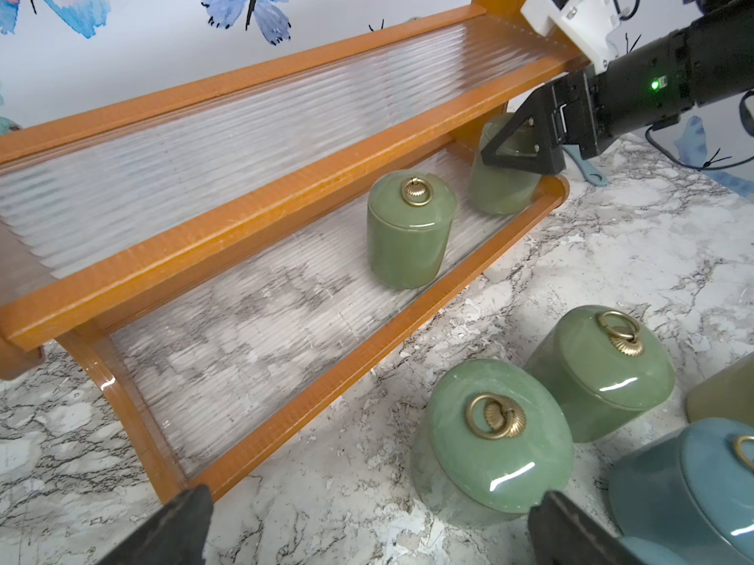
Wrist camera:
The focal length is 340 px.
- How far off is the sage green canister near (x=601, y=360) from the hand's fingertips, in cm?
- 19.8 cm.
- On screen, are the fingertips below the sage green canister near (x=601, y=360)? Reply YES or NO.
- YES.
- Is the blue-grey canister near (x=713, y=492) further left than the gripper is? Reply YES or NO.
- NO.
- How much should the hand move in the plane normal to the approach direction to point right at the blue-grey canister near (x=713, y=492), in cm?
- 18.4 cm to the right, 7.5 cm down.
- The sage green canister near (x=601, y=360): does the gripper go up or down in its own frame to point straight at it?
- Down.
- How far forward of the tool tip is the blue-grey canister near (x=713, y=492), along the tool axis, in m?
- 0.058 m.
